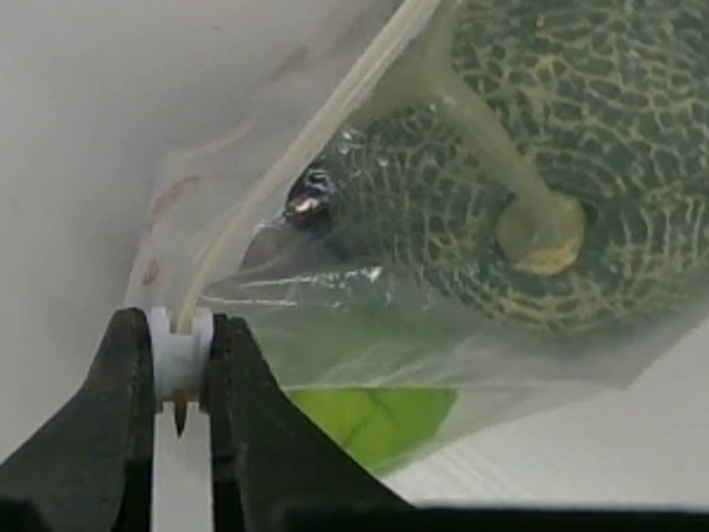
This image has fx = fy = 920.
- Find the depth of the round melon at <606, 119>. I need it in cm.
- ~22.6cm
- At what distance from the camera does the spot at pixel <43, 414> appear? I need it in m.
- ~0.363m
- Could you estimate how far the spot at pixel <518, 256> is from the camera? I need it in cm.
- ~22.9cm
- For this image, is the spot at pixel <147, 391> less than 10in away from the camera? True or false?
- true
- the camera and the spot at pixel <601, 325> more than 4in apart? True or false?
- true
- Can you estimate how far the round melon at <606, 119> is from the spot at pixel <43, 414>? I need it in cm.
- ~24.9cm
